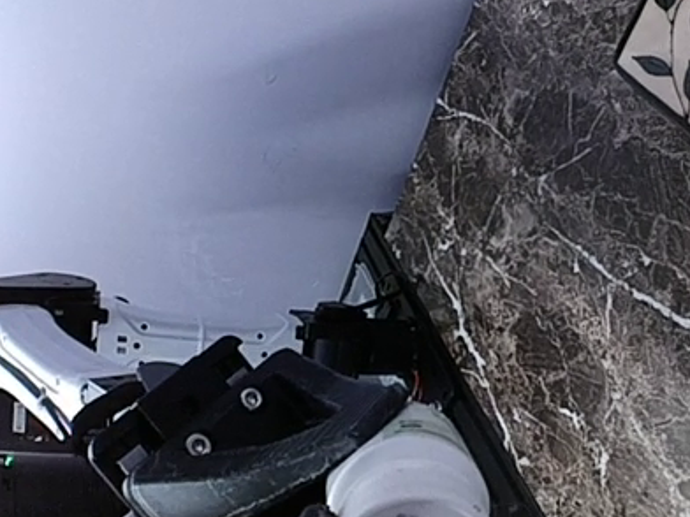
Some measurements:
Operator: Find the distance between the spot at pixel <291, 118> and the spot at pixel <666, 157>. In cm, please. Reply in plain English.
Robot: approx 44.9 centimeters
Operator: Find the distance between the spot at pixel <245, 231> and the spot at pixel <125, 278>. In cm, please. Reply in plain English.
Robot: approx 17.7 centimeters
Operator: Find the distance between the spot at pixel <611, 489> and the spot at pixel <669, 468>. In cm, please. Reply in plain English.
Robot: approx 5.7 centimeters
Operator: Could you estimate how far the spot at pixel <611, 489> is from the camera? In cm, please. Reply in plain English.
Robot: Roughly 38.4 centimeters from the viewpoint.
Operator: Let me know whether the spot at pixel <245, 231> is farther from the camera than 30 centimeters.
Robot: Yes.
Operator: Could you check which is nearer to the camera, the spot at pixel <611, 143> or the spot at pixel <669, 468>? Reply in plain English.
Robot: Looks like the spot at pixel <669, 468>.
